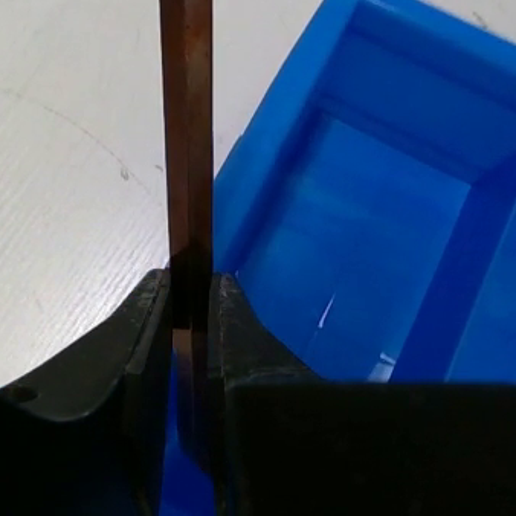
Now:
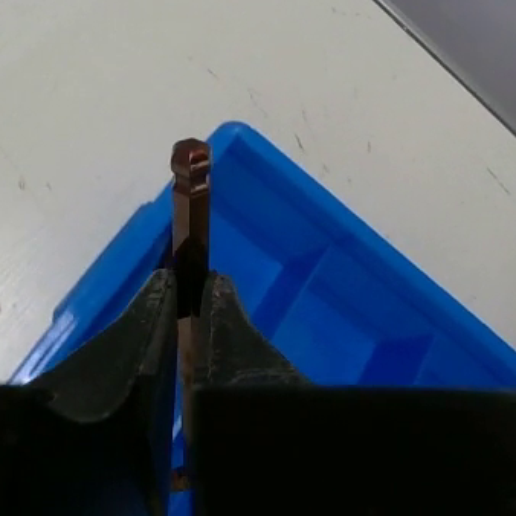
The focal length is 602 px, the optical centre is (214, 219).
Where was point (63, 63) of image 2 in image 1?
[141, 7]
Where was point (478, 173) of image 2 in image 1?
out of view
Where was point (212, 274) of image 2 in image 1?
on the gripper
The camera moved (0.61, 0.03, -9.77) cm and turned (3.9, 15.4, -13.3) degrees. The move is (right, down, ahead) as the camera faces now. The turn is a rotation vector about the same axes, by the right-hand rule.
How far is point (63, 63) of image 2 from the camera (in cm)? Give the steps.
Same point in image 1: (141, 7)
Lens distortion: small
Without the rotation = (141, 7) rotated by (-3.9, -15.4, 13.3) degrees = (22, 10)
Disparity in y = 10 - 63 = -53 px
Pixels from centre = 10 - 219 = -209 px
Depth = (focal length * move down - pixels from centre * move ahead) / disparity = (602 * 0.03 - (-209) * (-9.77)) / (-53) = (18.06 - 2041.93) / (-53) = -2023.87 / (-53) = 38.2 cm
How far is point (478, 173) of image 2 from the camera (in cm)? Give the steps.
Same point in image 1: out of view, so can't triangulate
Depth: about 48.8 cm
